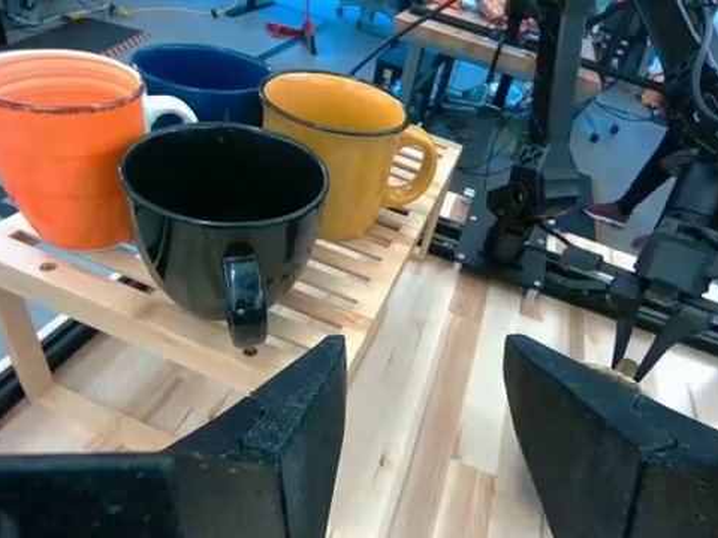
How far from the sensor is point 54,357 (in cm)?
44.8

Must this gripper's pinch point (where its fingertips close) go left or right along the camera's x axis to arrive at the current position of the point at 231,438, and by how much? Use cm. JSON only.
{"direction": "left", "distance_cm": 3.2}

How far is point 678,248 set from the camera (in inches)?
15.17

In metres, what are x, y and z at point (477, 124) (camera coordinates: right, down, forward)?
(0.791, -0.956, 3.174)

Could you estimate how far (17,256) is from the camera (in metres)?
0.318

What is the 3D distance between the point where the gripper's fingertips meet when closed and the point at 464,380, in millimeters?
447

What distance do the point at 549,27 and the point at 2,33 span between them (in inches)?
149.62

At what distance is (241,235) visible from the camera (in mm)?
241

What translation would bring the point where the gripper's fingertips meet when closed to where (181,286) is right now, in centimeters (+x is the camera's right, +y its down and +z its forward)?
(-11.2, -1.1, 16.0)

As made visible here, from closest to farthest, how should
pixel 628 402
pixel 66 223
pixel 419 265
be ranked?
pixel 628 402, pixel 66 223, pixel 419 265

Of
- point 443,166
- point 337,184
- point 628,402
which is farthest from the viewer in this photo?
point 443,166

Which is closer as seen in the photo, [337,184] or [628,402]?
[628,402]

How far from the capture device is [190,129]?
0.970 feet

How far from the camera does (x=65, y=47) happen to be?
3.245 meters

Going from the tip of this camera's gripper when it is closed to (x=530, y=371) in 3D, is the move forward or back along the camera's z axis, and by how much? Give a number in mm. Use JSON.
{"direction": "back", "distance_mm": 20}

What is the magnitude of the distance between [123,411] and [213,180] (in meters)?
0.247

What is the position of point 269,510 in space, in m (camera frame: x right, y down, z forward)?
(-0.010, 0.028, 0.056)

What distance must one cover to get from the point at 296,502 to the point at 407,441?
0.421 m

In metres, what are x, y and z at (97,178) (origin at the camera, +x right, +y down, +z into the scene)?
(-0.152, -0.053, 0.290)

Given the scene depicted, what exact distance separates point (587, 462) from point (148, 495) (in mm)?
61

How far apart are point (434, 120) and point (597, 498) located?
323.5cm

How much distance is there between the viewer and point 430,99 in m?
2.985

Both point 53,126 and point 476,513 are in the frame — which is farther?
point 476,513

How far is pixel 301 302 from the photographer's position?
331 millimetres

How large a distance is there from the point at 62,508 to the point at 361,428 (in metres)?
0.450

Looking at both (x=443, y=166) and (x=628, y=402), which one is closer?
(x=628, y=402)

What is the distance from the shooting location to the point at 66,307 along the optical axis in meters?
0.313
